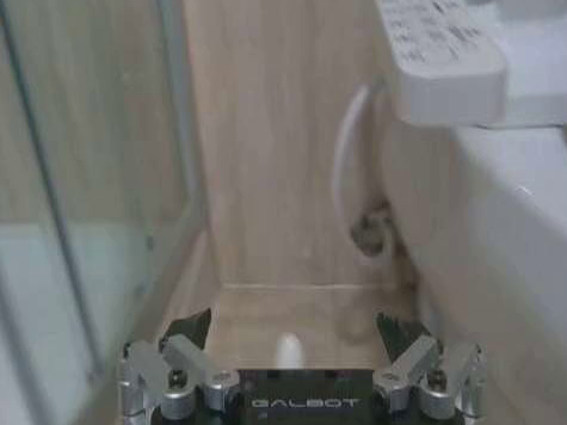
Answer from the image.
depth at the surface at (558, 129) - 28 cm.
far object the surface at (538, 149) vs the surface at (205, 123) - The surface at (205, 123).
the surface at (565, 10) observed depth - 31 cm.
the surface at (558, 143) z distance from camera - 27 cm.
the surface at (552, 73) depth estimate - 29 cm.
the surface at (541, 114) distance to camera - 28 cm.
